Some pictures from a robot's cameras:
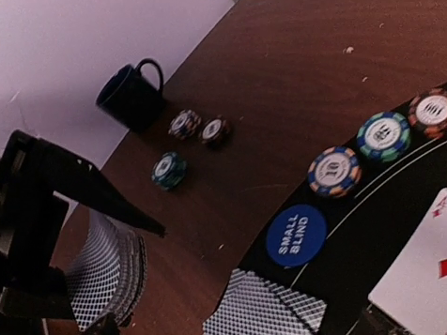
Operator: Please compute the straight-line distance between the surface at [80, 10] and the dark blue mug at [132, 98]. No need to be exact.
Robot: ~0.23 meters
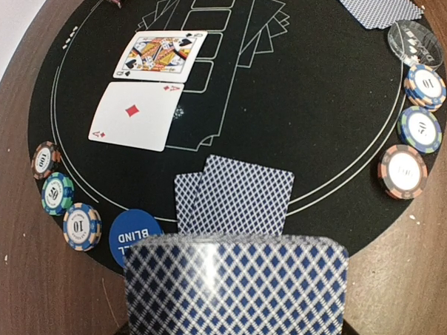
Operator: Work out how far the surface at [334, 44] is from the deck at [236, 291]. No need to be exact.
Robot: It's about 0.21 meters.
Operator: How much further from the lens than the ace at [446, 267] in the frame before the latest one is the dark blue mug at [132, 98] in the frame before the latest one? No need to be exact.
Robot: It's 0.33 meters deeper.
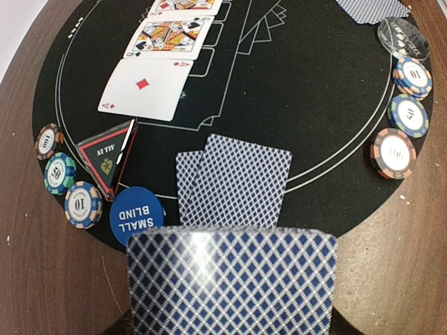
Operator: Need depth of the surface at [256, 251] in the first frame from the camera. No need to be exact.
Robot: Looks like 0.24 meters.
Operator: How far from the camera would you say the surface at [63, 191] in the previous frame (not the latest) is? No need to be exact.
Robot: Looks like 0.19 meters.
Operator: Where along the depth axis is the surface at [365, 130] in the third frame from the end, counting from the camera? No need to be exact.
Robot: 0.22 meters, roughly.
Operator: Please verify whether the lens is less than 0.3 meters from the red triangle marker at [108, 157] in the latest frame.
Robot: yes
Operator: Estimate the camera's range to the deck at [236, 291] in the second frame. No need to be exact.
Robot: It's 0.05 meters away.
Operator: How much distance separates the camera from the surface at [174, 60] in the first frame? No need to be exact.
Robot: Roughly 0.64 meters.
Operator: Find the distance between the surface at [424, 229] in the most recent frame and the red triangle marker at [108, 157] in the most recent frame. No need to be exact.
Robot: 0.27 meters
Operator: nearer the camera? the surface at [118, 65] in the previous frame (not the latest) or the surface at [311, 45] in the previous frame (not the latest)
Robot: Should be the surface at [311, 45] in the previous frame (not the latest).
